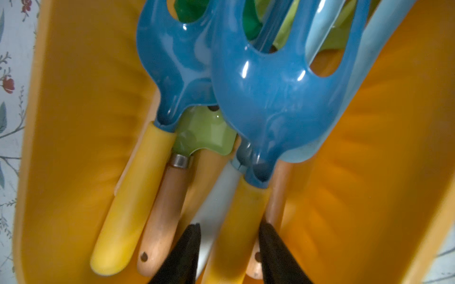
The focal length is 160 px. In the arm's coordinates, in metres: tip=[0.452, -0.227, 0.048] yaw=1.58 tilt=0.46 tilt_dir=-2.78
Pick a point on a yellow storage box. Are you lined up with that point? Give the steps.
Yellow storage box: pixel (69, 110)
Going straight down, the gripper lands at: (226, 231)
Offset right in the picture ≈ -0.079 m
Offset up in the picture ≈ 0.067 m
Picture right, in the arm's axes = (cos(yaw), sin(yaw)) = (cos(1.58), sin(1.58)) = (-0.009, 1.000)
Picture up, in the arm's axes = (-sin(yaw), cos(yaw)) = (-1.000, -0.009)
Move = offset right * picture right + offset up * picture up = -0.079 * (-0.009, 1.000) + 0.067 * (-1.000, -0.009) = (-0.066, -0.080) m
New position = tip + move = (0.452, -0.227) + (-0.066, -0.080) = (0.386, -0.307) m
Length of the move = sqrt((-0.066)^2 + (-0.080)^2) = 0.104 m
Lined up (within 0.02 m)? 0.104 >= 0.02, so no
